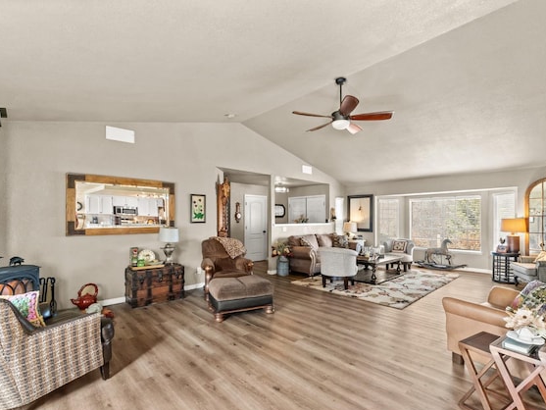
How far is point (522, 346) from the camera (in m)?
1.716
